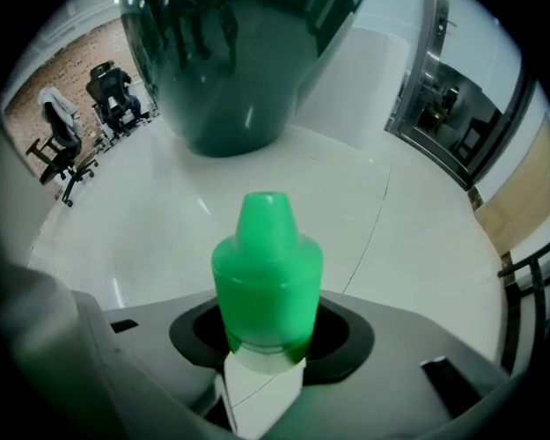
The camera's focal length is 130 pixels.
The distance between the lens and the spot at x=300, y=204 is 376 millimetres.
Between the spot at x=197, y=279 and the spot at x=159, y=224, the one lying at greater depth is the spot at x=159, y=224.
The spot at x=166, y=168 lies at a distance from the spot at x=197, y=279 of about 580 millimetres.
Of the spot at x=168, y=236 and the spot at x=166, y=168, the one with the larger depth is the spot at x=166, y=168.
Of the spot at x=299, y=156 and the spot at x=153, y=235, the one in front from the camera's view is the spot at x=153, y=235.
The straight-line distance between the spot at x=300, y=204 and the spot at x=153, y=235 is 477 millimetres.
